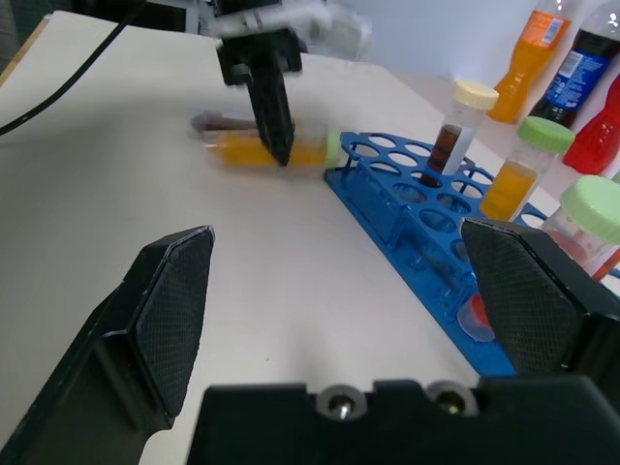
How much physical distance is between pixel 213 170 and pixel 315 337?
18.0 centimetres

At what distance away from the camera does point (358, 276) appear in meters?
0.272

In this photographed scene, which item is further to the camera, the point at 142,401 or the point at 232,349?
the point at 232,349

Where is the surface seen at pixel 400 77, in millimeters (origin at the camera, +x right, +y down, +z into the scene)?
(179, -299, 752)

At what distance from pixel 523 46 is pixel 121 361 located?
2.497 feet

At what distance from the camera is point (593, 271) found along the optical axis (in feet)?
0.757

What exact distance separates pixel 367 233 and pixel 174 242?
0.803 ft

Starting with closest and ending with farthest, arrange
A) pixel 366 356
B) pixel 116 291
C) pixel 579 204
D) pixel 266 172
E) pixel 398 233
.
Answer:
pixel 116 291
pixel 579 204
pixel 366 356
pixel 398 233
pixel 266 172

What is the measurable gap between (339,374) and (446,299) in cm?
9.8

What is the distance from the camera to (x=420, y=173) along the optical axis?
1.143ft

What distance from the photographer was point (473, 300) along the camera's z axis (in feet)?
0.768

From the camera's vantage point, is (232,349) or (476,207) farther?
(476,207)

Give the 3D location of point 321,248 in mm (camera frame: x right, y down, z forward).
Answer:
(9, 13, 286)

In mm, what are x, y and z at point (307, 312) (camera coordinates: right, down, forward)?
(-1, 49, 233)

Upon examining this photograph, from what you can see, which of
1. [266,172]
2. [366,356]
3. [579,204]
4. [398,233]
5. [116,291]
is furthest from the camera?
[266,172]

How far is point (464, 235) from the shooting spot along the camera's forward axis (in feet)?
0.337

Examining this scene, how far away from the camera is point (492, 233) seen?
86mm

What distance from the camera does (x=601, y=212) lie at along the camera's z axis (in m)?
0.172

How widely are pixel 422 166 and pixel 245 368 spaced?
23.2cm

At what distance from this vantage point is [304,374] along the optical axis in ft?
0.656

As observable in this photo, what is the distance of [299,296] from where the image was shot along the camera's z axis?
0.795 feet

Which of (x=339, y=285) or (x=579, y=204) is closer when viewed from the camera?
(x=579, y=204)

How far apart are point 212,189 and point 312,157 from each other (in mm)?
91
